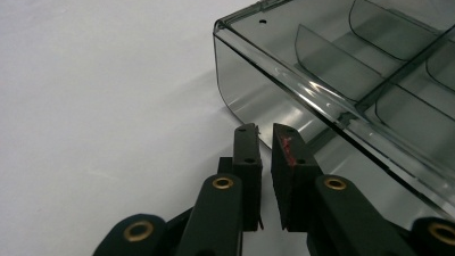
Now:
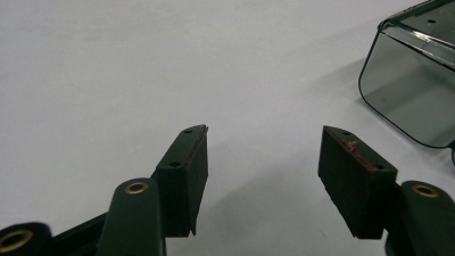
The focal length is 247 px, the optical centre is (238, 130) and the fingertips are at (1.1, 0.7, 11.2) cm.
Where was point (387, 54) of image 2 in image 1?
[233, 60]
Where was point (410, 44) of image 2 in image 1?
[242, 53]
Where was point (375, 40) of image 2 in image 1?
[215, 45]
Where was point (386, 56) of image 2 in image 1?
[232, 62]
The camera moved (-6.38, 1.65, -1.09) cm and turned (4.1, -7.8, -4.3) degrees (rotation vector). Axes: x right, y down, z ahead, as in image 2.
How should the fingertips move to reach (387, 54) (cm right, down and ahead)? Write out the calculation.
Match in image 1: (233, 60)
Lens distortion: small
Corrected for the turn = (233, 60) rotated by (-4.1, 7.8, 4.3) degrees = (271, 79)
Shift in x = 271 - 387 = -116 px
Pixels from centre = 271 - 238 = 33 px
Depth = (focal length * move right - pixels from centre * move ahead) / shift = (247 * (-6.38) - 33 * (-1.09)) / (-116) = (-1575.86 - (-35.97)) / (-116) = -1539.89 / (-116) = 13.3 cm
Right of the camera = (x - centre x) * depth / focal length = (387 - 238) * 13.3 / 247 = 8.0 cm
Down from the camera = (y - centre y) * depth / focal length = (54 - 130) * 13.3 / 247 = -4.1 cm
From the fingertips = (right, down, depth) - fingertips = (8.0, -4.1, 13.3) - (1.1, 0.7, 11.2) = (6.9, -4.8, 2.1) cm
Would the fingertips close on that exact spot? no
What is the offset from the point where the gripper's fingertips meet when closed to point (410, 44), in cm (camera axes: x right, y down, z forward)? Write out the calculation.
Match in image 1: (242, 53)
Lens distortion: small
Corrected for the turn = (242, 53) rotated by (-4.1, 7.8, 4.3) degrees = (281, 73)
Shift in x = 281 - 410 = -129 px
Pixels from centre = 281 - 238 = 43 px
Depth = (focal length * move right - pixels from centre * move ahead) / shift = (247 * (-6.38) - 43 * (-1.09)) / (-129) = (-1575.86 - (-46.87)) / (-129) = -1528.99 / (-129) = 11.9 cm
Right of the camera = (x - centre x) * depth / focal length = (410 - 238) * 11.9 / 247 = 8.3 cm
Down from the camera = (y - centre y) * depth / focal length = (44 - 130) * 11.9 / 247 = -4.1 cm
From the fingertips = (right, down, depth) - fingertips = (8.3, -4.1, 11.9) - (1.1, 0.7, 11.2) = (7.2, -4.8, 0.7) cm
Would the fingertips close on that exact spot? no
